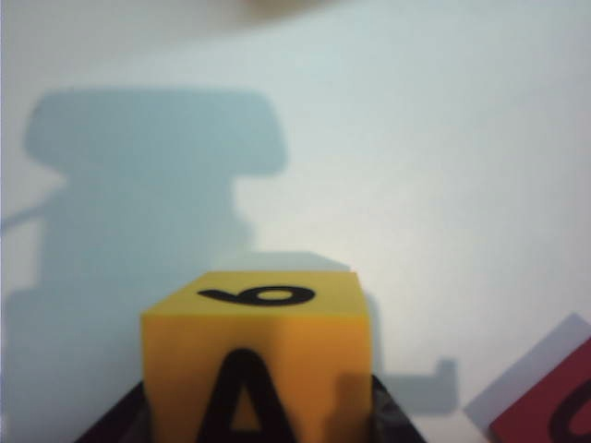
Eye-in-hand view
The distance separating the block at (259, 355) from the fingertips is 1.3 centimetres.
